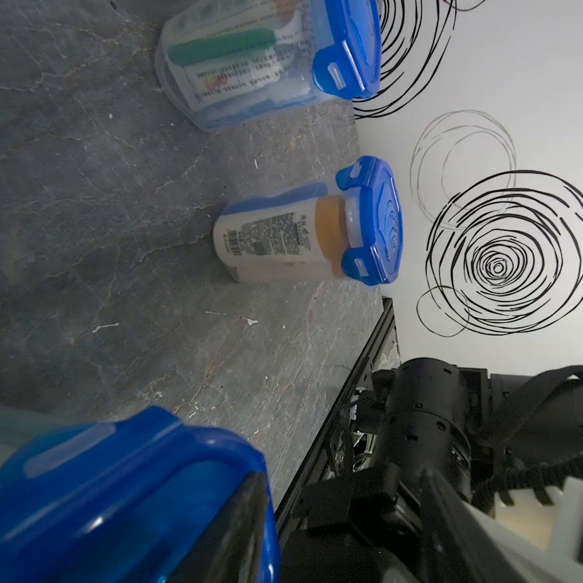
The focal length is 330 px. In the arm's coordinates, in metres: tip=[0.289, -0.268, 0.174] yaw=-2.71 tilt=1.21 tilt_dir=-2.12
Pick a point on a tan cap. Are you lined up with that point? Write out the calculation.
Tan cap: pixel (330, 230)
Going straight down, the gripper lands at: (35, 414)
Gap right in the image ≈ 0.111 m
Gap up in the image ≈ 0.104 m
Image right, in the arm's axes = (cos(yaw), sin(yaw)) = (cos(-2.71), sin(-2.71)) = (-0.908, -0.418)
Image up, in the arm's axes = (-sin(yaw), cos(yaw)) = (0.418, -0.908)
Move = gap right × image right + gap up × image up = 0.111 × (-0.908, -0.418) + 0.104 × (0.418, -0.908) = (-0.057, -0.141) m
Goal = tip + move = (0.289, -0.268) + (-0.057, -0.141) = (0.232, -0.409) m
Length of the move = √((-0.057)² + (-0.141)²) = 0.152 m
Lined up (within 0.02 m)? 0.152 ≥ 0.02, so no
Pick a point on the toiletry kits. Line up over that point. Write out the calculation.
Toiletry kits: pixel (240, 75)
Going straight down, the gripper lands at: (35, 414)
Gap right in the image ≈ 0.069 m
Gap up in the image ≈ 0.197 m
Image right, in the arm's axes = (cos(yaw), sin(yaw)) = (cos(-2.71), sin(-2.71)) = (-0.908, -0.418)
Image up, in the arm's axes = (-sin(yaw), cos(yaw)) = (0.418, -0.908)
Move = gap right × image right + gap up × image up = 0.069 × (-0.908, -0.418) + 0.197 × (0.418, -0.908) = (0.020, -0.208) m
Goal = tip + move = (0.289, -0.268) + (0.020, -0.208) = (0.309, -0.476) m
Length of the move = √(0.020² + (-0.208)²) = 0.209 m
Lined up already (within 0.02 m)? 0.209 ≥ 0.02, so no
